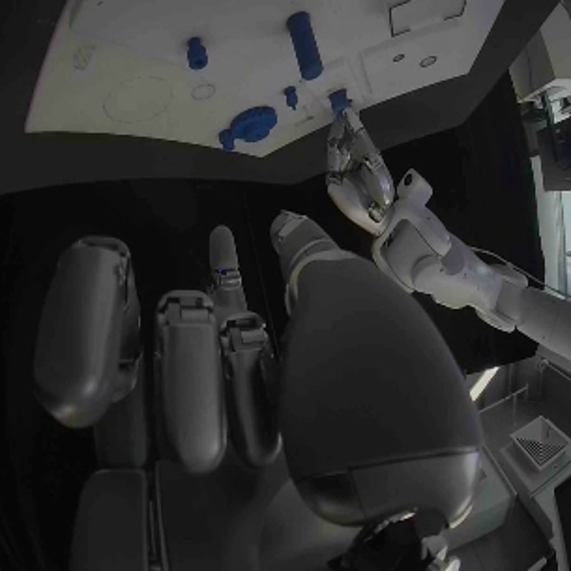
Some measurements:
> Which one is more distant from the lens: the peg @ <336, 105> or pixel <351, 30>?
the peg @ <336, 105>
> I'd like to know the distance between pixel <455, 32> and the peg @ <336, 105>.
160 mm
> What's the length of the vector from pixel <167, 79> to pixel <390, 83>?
279 mm
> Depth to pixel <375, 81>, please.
271 mm
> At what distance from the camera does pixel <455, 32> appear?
176 mm
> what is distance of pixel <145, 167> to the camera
326 mm
